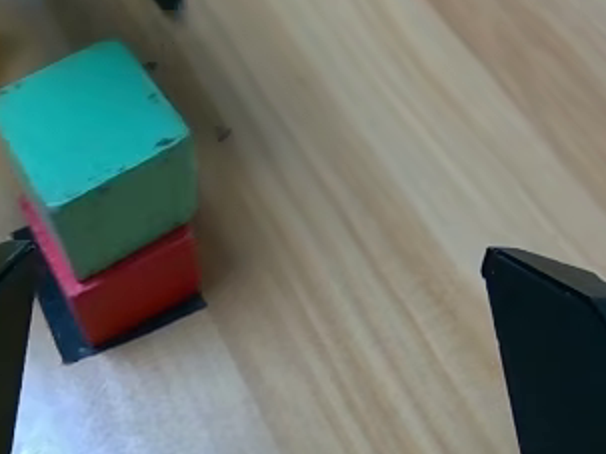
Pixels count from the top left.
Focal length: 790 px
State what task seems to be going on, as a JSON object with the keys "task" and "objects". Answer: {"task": "stacking or unstacking blocks", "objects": ["green block", "red block"]}
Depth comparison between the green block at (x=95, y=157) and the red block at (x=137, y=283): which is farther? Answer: the red block
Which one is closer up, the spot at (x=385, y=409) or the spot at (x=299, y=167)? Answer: the spot at (x=385, y=409)
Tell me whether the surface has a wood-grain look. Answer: Yes, the surface has a light wood-grain look.
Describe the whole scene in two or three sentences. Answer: A green block with chipped paint sits on top of a red block, which rests on a dark square on a light wood-grain surface. Two dark gripper fingers reach in from the left and right edges of the view. The rest of the visible surface is mostly bare.
